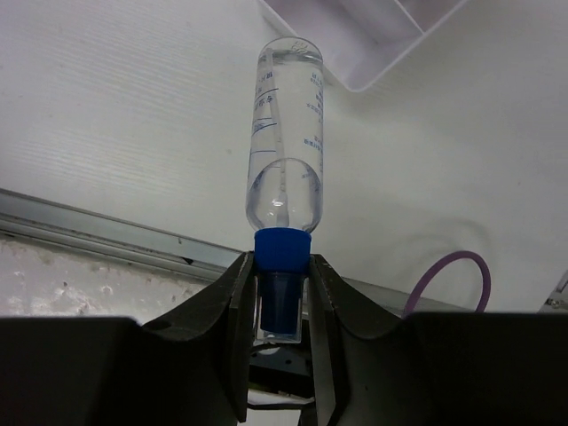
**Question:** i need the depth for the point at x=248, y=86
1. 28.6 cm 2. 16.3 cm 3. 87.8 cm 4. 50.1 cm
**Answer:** 1

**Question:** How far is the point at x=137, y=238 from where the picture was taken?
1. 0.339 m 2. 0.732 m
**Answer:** 1

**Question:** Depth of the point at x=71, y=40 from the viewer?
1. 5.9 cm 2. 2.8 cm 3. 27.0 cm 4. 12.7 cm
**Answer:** 3

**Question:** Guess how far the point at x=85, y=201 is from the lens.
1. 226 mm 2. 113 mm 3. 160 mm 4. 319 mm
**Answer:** 4

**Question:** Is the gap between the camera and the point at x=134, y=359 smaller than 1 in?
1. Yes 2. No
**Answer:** 2

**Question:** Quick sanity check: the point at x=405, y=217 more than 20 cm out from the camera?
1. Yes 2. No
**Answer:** 1

